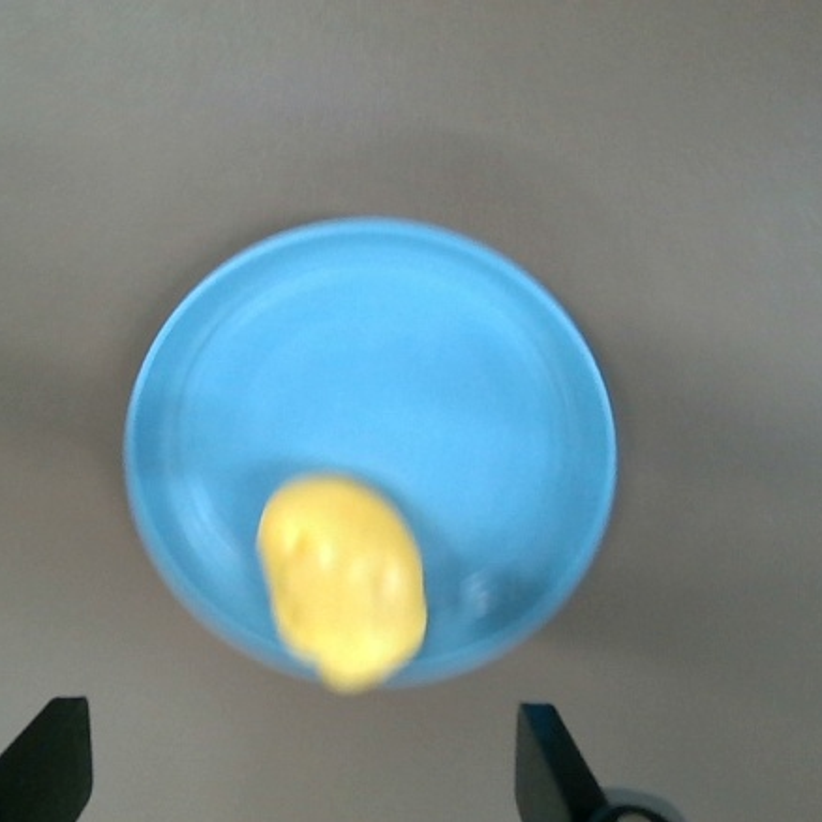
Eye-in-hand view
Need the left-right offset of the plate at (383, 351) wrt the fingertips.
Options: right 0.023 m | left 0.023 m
right 0.023 m
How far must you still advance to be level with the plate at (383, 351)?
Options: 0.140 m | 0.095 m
0.140 m
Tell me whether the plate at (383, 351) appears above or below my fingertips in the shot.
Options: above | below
above
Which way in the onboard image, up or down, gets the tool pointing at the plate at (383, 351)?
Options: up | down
up
